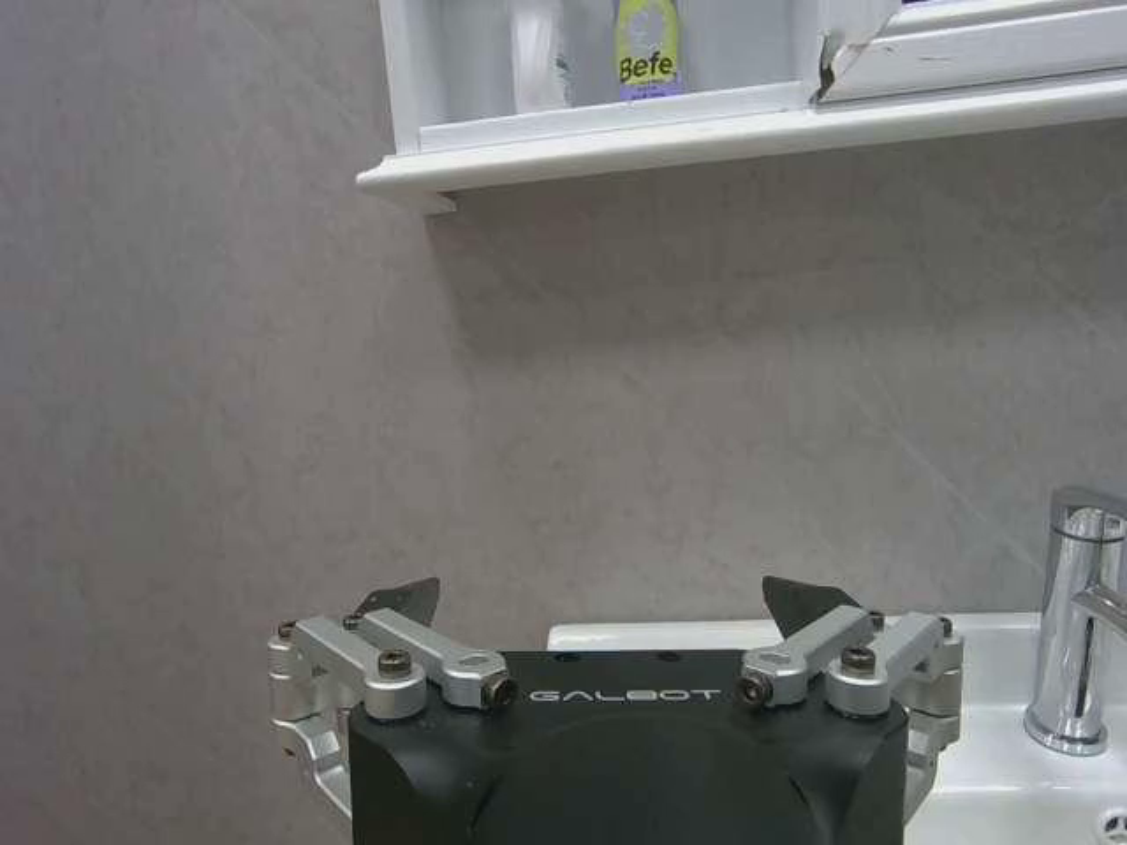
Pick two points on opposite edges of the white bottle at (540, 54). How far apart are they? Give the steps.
True span ~ 3.5 cm
Endpoints: (513, 57), (563, 52)
Apparent span = sqrt((563 - 513)**2 + (57 - 52)**2) = 50 px
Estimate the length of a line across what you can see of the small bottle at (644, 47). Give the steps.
True span ~ 4.2 cm
Endpoints: (617, 50), (678, 45)
Apparent span = sqrt((678 - 617)**2 + (50 - 45)**2) = 61 px
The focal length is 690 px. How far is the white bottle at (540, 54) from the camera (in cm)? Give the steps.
Distance from the camera = focal length * true span / apparent span = 690 * 3.5 / 50 = 48.3 cm
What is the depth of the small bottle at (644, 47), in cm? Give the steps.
Distance from the camera = focal length * true span / apparent span = 690 * 4.2 / 61 = 47.5 cm
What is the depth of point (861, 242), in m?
0.531
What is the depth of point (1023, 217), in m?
0.512
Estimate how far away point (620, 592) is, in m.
0.610
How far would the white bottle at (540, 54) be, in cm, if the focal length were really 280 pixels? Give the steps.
Distance from the camera = focal length * true span / apparent span = 280 * 3.5 / 50 = 19.6 cm
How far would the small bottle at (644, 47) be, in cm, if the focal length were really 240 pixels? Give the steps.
Distance from the camera = focal length * true span / apparent span = 240 * 4.2 / 61 = 16.5 cm
